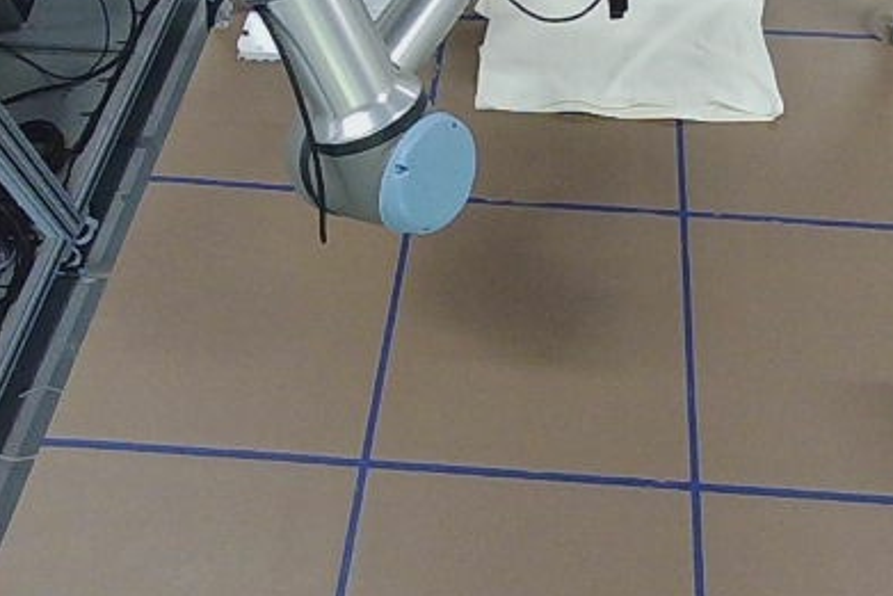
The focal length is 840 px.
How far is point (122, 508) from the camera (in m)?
0.988
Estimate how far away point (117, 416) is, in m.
1.050
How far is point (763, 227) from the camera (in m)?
1.224
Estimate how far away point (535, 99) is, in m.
1.354
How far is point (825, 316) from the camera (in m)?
1.141
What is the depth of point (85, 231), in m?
2.177
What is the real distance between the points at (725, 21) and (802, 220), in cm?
40.6
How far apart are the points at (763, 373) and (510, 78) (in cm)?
61.5
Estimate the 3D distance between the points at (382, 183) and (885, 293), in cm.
74.6
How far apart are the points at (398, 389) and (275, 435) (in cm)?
15.9
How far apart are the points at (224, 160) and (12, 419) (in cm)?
109.3
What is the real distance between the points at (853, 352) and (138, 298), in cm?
96.0
